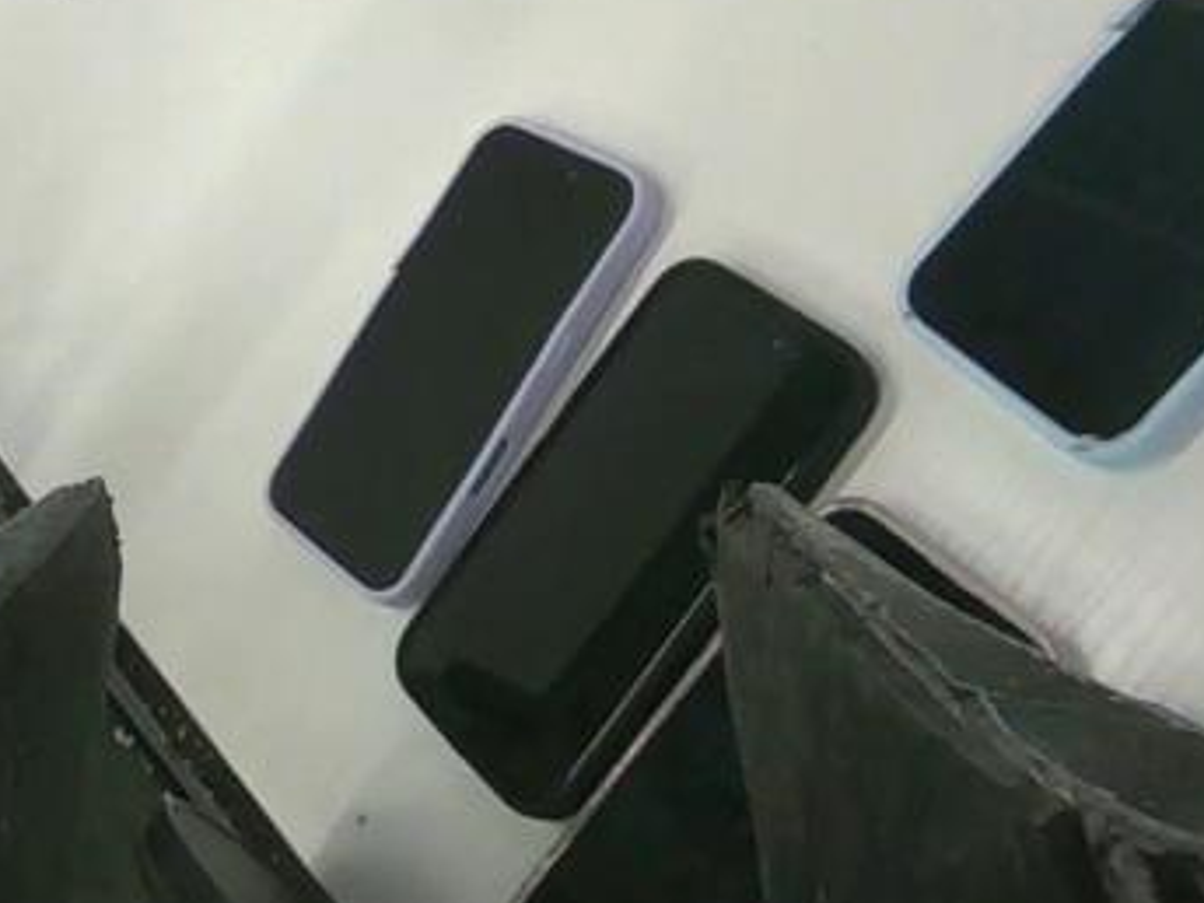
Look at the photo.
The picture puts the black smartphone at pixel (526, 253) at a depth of forty-six centimetres.
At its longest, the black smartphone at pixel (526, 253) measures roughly fifteen centimetres.
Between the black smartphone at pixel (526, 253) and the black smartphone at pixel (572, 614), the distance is eleven centimetres.
